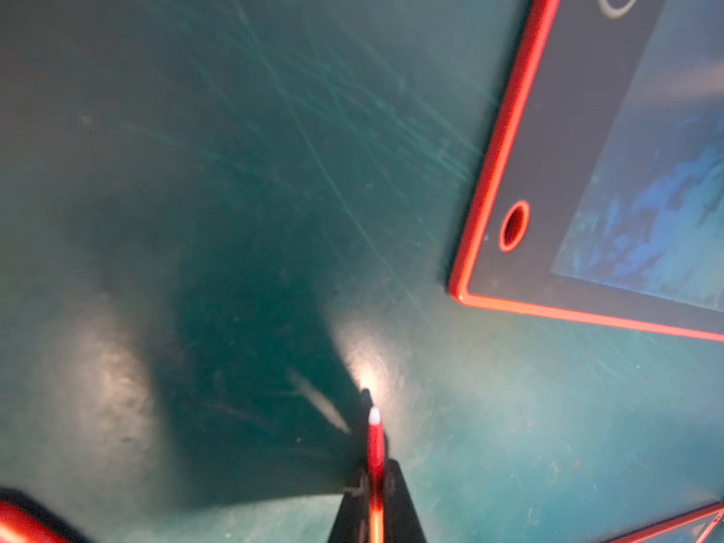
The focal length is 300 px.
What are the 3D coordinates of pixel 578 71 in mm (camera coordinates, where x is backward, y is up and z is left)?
(-66, 40, -46)

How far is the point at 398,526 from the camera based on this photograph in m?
0.062

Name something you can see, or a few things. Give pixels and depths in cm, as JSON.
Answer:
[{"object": "stylus", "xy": [374, 436], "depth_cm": 8.0}, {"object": "writing tablet", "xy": [629, 164], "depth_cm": 7.9}]

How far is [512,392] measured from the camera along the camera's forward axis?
0.316ft

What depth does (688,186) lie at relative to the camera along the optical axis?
8.9cm

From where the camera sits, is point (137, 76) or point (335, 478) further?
point (335, 478)

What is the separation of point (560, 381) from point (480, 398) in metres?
0.035

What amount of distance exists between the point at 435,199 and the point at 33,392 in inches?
3.23

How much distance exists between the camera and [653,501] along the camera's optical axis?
0.178 metres

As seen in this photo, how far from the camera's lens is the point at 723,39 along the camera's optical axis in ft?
0.248

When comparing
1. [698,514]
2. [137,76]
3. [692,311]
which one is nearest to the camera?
[137,76]

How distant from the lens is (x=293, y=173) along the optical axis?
0.185ft

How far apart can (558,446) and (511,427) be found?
3.5 cm

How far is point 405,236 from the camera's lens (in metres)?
0.067

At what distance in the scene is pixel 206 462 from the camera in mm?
69

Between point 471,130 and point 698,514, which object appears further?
point 698,514

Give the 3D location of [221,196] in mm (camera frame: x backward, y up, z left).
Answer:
(-54, 12, 24)

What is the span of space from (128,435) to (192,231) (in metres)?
0.042
